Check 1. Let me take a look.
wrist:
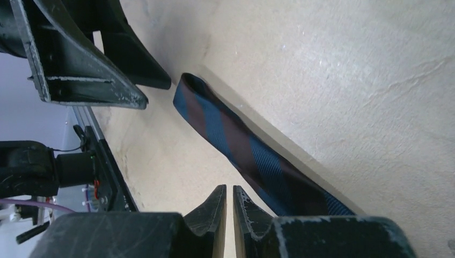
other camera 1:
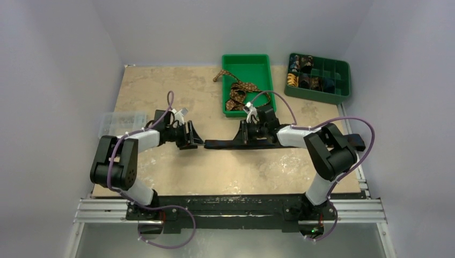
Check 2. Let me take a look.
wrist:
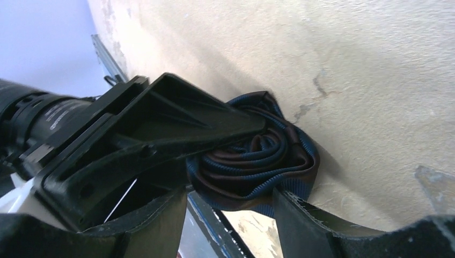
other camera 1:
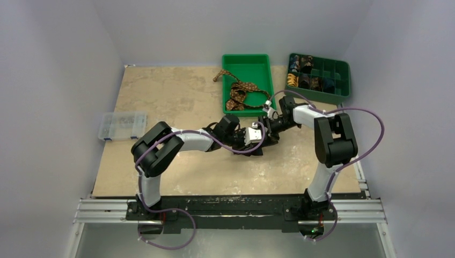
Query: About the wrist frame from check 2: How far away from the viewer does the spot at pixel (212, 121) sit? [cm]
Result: 16.1 centimeters.
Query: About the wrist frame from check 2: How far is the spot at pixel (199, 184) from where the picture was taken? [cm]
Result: 14.5 centimeters.
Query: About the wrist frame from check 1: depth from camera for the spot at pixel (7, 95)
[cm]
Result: 56.6 centimeters.
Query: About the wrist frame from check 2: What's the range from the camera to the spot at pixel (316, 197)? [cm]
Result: 16.7 centimeters.
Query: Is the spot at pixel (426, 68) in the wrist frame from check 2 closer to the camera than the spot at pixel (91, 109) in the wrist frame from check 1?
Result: Yes.
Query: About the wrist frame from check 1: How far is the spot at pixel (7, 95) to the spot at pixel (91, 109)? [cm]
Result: 23.0 centimeters.
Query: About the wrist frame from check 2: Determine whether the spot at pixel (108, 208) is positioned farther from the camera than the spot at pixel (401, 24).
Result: Yes.
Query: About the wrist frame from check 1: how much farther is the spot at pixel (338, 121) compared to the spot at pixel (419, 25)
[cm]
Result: 2.9 centimeters.
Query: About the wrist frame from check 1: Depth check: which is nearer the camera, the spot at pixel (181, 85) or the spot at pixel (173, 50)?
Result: The spot at pixel (181, 85).
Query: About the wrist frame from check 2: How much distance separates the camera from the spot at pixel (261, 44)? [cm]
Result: 15.7 centimeters.
